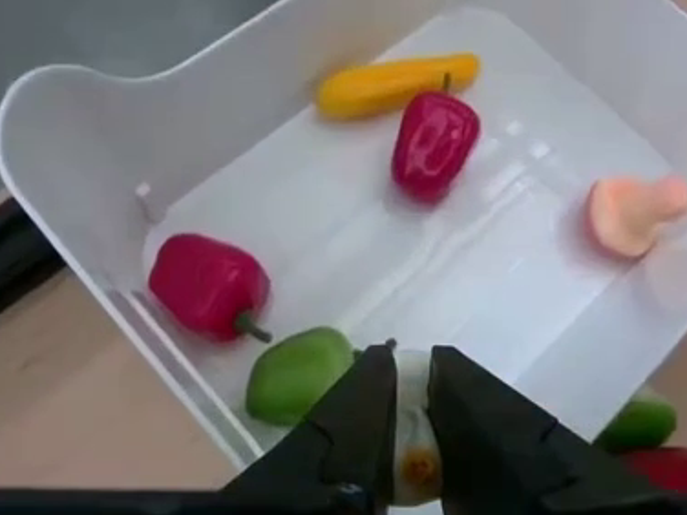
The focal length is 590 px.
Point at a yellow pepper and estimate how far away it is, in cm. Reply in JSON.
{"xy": [395, 83], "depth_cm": 21.1}
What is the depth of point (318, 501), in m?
0.035
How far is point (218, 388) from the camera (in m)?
0.182
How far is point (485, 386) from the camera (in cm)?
8.7
